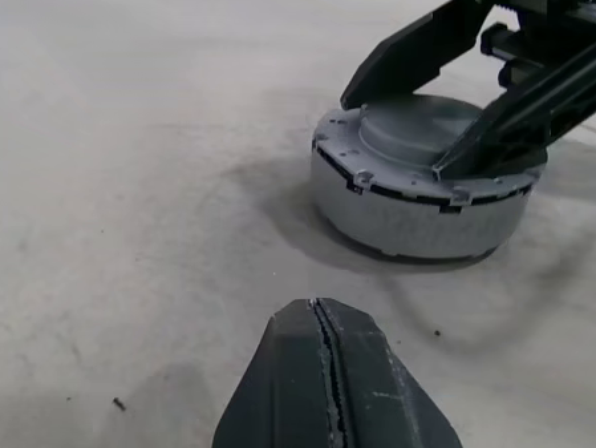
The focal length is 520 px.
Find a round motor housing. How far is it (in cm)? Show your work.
Location: (378, 193)
Endpoints: (312, 166), (533, 186)
Apparent size = √((533 − 312)² + (186 − 166)²) = 222 px
Actual size ≈ 7.7 cm
Depth = focal length × actual size ÷ apparent size = 520 × 7.7 ÷ 222 = 18.0 cm
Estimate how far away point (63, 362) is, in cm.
14.6
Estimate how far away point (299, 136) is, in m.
0.256
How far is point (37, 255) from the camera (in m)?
0.181
